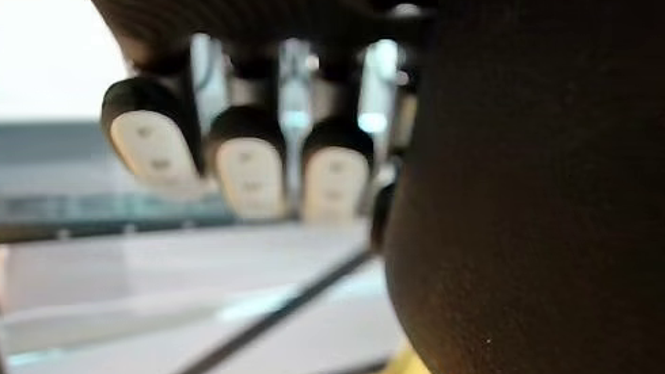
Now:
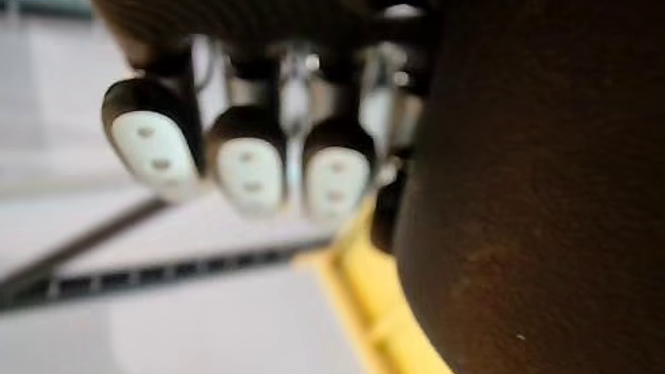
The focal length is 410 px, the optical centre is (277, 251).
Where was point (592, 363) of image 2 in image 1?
on the gripper
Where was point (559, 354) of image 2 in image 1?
on the gripper
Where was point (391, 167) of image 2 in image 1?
on the gripper
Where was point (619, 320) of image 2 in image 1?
on the gripper
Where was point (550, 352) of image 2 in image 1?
on the gripper
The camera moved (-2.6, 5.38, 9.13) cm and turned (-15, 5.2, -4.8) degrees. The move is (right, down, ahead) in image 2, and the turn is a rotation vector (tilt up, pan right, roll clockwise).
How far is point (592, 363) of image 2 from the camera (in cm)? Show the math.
Same point in image 1: it moves with the camera, so can't triangulate
Depth ≈ 5.1 cm
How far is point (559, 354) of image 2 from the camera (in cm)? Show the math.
Same point in image 1: it moves with the camera, so can't triangulate
Depth ≈ 5.4 cm
